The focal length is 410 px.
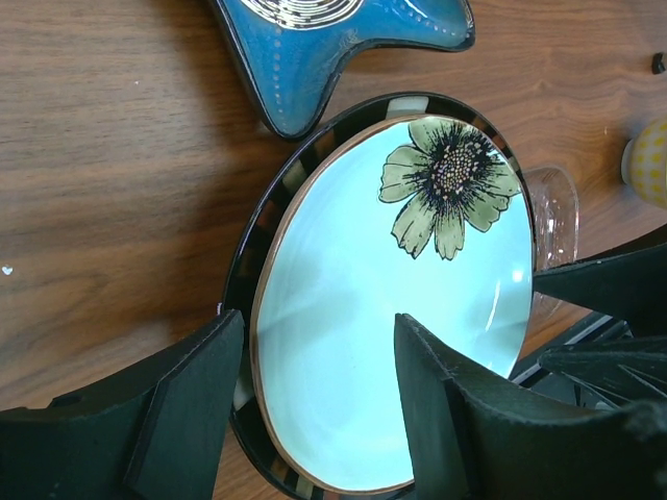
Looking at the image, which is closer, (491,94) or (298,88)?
(298,88)

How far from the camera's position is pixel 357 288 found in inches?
7.59

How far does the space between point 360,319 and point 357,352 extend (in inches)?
0.64

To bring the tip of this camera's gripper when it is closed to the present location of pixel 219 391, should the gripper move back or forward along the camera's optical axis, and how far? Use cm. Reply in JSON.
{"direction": "back", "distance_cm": 2.9}

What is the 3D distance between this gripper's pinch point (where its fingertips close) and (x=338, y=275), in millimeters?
39

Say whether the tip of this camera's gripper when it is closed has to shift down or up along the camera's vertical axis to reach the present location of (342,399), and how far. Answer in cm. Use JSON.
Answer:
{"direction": "down", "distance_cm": 4.5}

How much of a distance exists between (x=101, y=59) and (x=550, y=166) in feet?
1.174

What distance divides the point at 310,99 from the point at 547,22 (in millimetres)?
271

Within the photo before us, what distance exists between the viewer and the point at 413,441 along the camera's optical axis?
0.372 feet

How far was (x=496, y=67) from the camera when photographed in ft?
1.012

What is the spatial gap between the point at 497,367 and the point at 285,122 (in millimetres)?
196

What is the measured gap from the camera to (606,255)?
10.10 inches

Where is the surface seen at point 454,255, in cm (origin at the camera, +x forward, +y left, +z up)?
(22.8, -6.4, -0.1)

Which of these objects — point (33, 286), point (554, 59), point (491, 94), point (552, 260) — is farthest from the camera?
point (552, 260)

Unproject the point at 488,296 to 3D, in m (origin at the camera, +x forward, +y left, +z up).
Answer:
(0.247, -0.090, -0.026)

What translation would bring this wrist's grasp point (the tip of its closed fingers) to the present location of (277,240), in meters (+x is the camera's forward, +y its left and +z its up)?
(0.006, 0.016, 0.029)

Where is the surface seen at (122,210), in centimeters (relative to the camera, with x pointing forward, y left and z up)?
(18.0, 9.7, 1.9)

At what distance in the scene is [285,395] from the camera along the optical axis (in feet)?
0.551

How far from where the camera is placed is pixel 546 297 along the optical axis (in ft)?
1.279

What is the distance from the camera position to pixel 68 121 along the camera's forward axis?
0.164m

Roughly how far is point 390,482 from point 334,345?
88mm

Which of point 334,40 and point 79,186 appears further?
point 334,40

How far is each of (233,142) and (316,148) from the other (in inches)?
2.32

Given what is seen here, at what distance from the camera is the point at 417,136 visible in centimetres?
19.0

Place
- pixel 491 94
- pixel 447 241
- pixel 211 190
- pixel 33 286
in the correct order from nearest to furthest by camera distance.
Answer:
pixel 33 286
pixel 211 190
pixel 447 241
pixel 491 94

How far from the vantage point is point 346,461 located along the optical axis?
194 millimetres

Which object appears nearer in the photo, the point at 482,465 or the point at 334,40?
the point at 482,465
